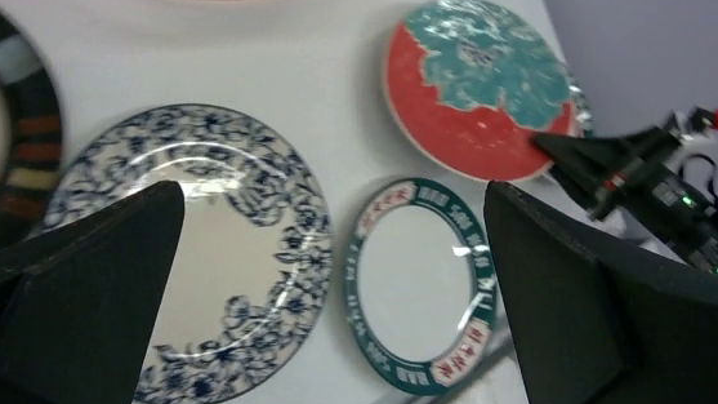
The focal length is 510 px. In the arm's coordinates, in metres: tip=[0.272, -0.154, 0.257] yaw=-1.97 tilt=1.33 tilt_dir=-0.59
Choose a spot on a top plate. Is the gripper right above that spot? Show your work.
Top plate: at (475, 80)
Going straight down, the gripper lands at: (112, 272)
Error right in the image ~ 0.321 m
Error up in the image ~ 0.219 m
Image right, in the arm's axes = (cos(yaw), sin(yaw)) = (cos(-1.97), sin(-1.97)) = (-0.389, -0.921)
Image up, in the arm's axes = (-sin(yaw), cos(yaw)) = (0.921, -0.389)
Move = error right * image right + error up * image up = 0.321 * (-0.389, -0.921) + 0.219 * (0.921, -0.389) = (0.077, -0.381) m
Target = tip + move = (0.272, -0.154) + (0.077, -0.381) = (0.349, -0.535) m
Length of the move = sqrt(0.077**2 + (-0.381)**2) = 0.389 m
Lined up (within 0.02 m)? 0.389 >= 0.02, so no
